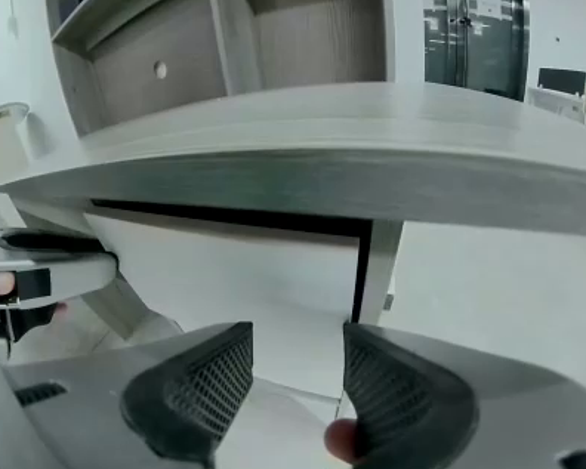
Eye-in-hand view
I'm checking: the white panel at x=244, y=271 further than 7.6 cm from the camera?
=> yes
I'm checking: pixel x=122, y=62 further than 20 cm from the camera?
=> yes
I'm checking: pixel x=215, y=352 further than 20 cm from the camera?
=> no
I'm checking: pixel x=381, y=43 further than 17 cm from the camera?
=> yes
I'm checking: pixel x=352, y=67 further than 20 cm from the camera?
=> yes
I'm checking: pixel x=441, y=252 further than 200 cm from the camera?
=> no
